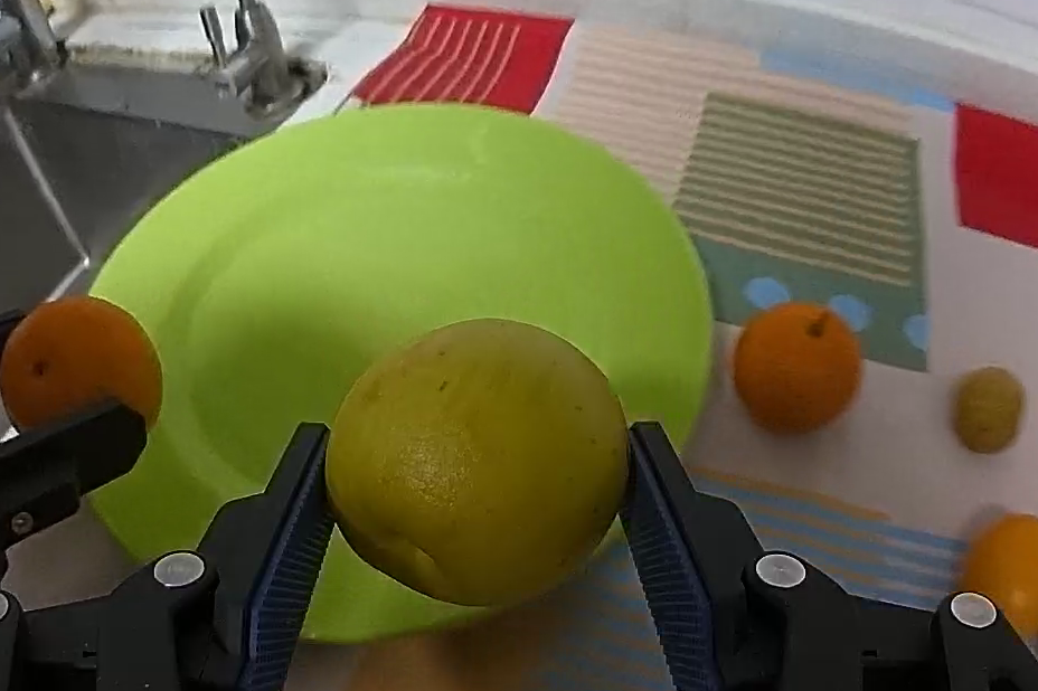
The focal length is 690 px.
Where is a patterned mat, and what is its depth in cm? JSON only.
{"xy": [803, 176], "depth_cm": 27.2}
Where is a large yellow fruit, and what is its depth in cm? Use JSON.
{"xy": [474, 477], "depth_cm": 9.3}
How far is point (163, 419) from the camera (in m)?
0.203
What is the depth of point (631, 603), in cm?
16.2
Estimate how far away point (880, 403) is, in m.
0.194
